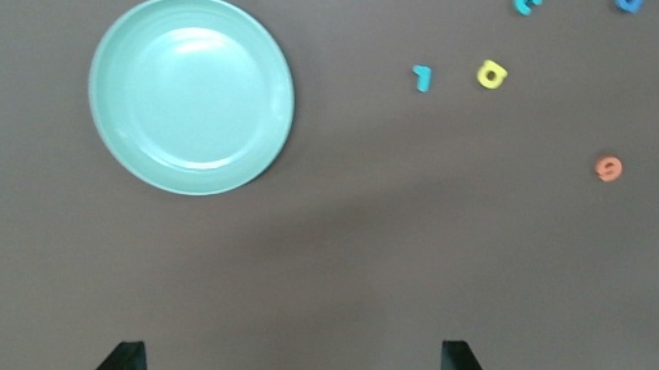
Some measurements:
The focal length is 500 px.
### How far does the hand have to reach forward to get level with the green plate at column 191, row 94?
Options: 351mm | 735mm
351mm

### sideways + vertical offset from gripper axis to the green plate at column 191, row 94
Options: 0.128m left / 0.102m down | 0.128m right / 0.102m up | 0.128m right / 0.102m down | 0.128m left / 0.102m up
0.128m left / 0.102m up

